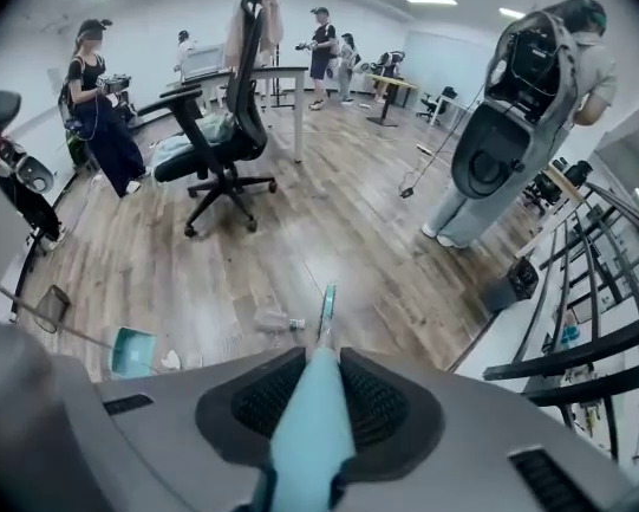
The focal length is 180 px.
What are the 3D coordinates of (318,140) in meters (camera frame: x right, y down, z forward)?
(-0.020, -1.305, 1.821)

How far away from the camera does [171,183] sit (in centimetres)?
128.2

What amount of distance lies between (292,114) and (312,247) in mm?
2679

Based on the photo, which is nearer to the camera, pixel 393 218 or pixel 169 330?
pixel 169 330

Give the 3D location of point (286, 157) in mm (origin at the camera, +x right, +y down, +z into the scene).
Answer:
(-310, -910, 1537)

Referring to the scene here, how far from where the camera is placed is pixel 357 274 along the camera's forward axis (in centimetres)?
90.7

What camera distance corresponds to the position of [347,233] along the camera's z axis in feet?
3.469

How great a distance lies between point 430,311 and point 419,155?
2016 millimetres

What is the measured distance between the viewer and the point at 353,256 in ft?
3.182

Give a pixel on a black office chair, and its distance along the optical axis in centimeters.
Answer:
(221, 138), 69.5 centimeters

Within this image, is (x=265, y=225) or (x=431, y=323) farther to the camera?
(x=265, y=225)

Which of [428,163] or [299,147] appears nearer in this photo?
[299,147]

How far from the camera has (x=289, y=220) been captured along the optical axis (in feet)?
3.558

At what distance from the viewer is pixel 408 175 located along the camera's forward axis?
1.545m

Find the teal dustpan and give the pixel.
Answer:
[134,351]

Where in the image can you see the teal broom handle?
[301,433]

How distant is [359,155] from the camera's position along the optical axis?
167.7 cm

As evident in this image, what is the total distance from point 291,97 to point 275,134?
2281 millimetres

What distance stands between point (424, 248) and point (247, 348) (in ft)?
3.721

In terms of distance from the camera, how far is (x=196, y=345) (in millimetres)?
652
